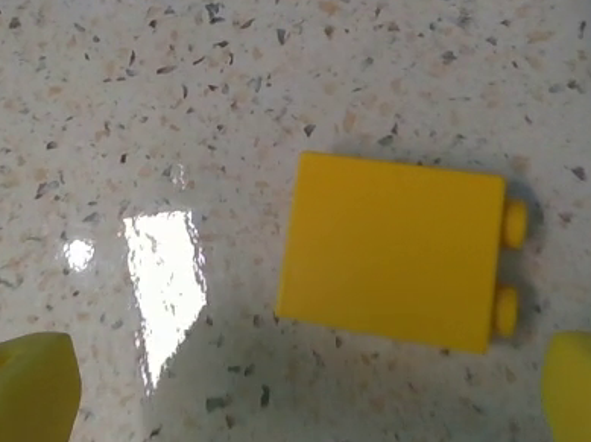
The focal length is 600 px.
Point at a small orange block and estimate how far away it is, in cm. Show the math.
Pixel: (394, 242)
Endpoints: (287, 237), (495, 265)
Apparent span = √((495 − 287)² + (265 − 237)²) = 210 px
True span ≈ 3.7 cm
Distance = focal length × true span ÷ apparent span = 600 × 3.7 ÷ 210 = 10.6 cm
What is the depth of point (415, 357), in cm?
11.8
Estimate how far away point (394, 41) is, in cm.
13.1
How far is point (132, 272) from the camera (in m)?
0.132
